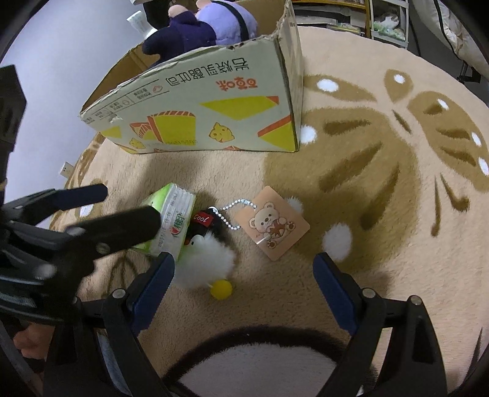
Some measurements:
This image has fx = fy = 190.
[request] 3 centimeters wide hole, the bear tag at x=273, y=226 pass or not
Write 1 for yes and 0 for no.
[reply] 0
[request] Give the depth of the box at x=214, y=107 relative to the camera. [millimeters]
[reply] The camera is 123 millimeters from the box at x=214, y=107.
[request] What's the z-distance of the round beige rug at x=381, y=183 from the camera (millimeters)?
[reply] Close to 128 millimeters.
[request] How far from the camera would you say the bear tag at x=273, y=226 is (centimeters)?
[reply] About 14.5 centimeters from the camera.
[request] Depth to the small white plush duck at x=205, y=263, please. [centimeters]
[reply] 15.1 centimeters.
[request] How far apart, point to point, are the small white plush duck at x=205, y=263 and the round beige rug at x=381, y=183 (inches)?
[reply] It's about 6.5 inches.
